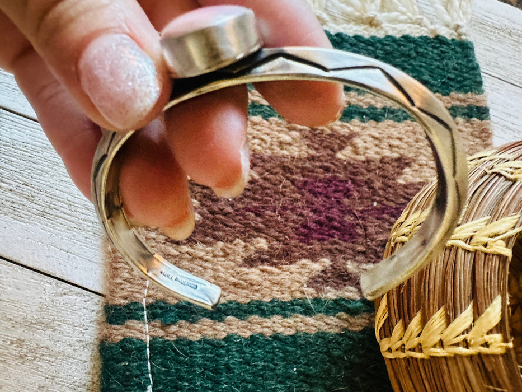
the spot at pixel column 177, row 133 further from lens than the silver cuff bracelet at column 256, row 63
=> yes
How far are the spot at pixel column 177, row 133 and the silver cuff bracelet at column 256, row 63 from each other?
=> 3 cm
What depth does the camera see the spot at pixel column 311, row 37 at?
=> About 14 cm from the camera.
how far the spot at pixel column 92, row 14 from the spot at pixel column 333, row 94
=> I'd say 5 cm.
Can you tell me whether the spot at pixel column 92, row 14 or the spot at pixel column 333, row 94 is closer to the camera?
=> The closer one is the spot at pixel column 92, row 14.
